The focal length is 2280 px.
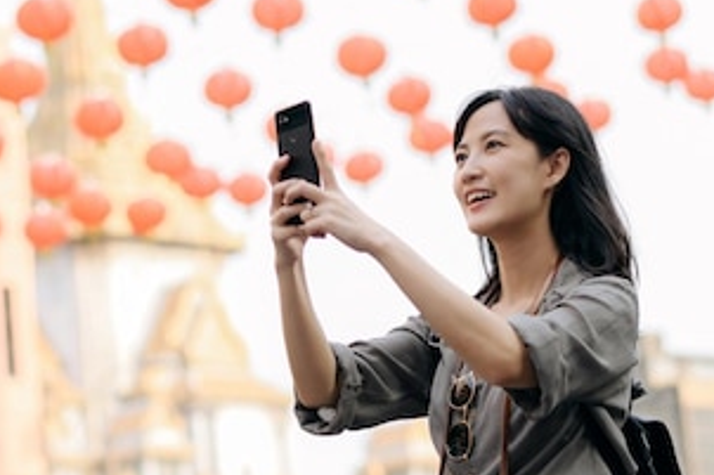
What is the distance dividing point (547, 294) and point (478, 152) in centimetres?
24

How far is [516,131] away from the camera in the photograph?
11.5ft

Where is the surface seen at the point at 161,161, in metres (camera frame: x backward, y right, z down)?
(-15.25, -1.31, -0.51)

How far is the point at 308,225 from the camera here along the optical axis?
323cm

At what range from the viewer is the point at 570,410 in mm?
3350

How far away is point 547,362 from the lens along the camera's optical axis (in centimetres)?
320

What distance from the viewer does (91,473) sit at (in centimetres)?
7692

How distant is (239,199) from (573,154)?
11.5 meters

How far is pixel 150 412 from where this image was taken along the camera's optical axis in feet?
253

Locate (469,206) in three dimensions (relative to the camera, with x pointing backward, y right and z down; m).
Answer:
(-3.54, 0.17, -0.05)

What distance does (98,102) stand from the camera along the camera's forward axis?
14911 mm

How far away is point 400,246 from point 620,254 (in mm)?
522

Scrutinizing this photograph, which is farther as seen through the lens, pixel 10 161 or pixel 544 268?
pixel 10 161

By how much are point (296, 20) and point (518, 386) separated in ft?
33.4

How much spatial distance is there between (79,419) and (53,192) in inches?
2507

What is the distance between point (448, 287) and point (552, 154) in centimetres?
48

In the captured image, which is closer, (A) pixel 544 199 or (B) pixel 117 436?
(A) pixel 544 199

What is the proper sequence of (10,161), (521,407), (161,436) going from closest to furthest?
1. (521,407)
2. (10,161)
3. (161,436)

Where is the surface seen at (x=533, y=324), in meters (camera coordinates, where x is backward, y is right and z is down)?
(-3.22, 0.25, 0.12)

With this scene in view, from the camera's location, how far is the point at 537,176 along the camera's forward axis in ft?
11.6

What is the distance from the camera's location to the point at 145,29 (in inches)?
534

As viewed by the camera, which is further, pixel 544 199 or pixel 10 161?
pixel 10 161

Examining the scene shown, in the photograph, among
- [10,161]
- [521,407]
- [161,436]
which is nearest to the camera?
[521,407]
